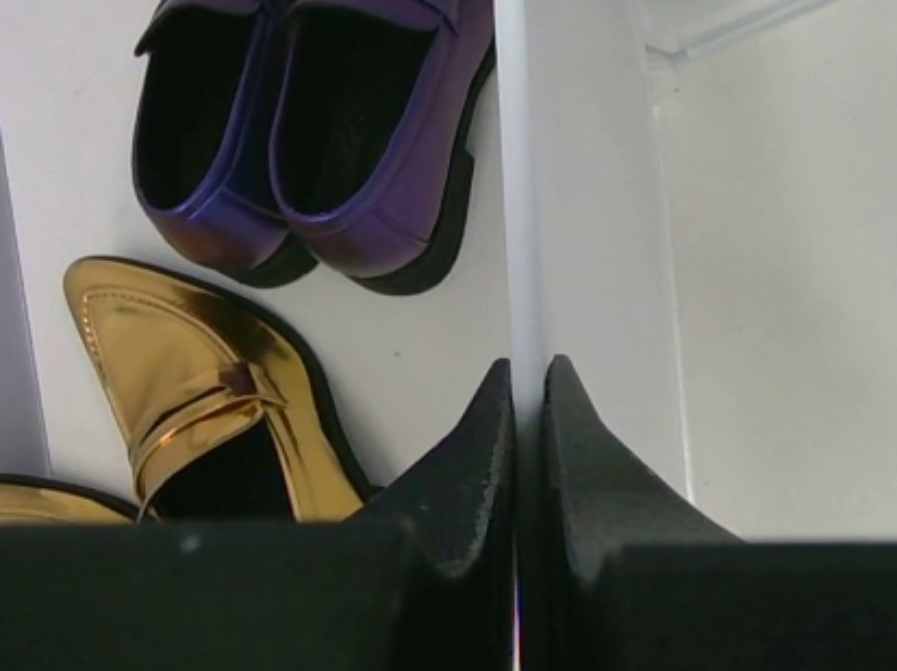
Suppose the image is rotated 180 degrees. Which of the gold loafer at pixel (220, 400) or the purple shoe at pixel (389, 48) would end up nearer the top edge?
the gold loafer
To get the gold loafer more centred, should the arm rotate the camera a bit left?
yes
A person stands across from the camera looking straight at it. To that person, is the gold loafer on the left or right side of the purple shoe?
right
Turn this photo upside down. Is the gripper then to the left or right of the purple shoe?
left
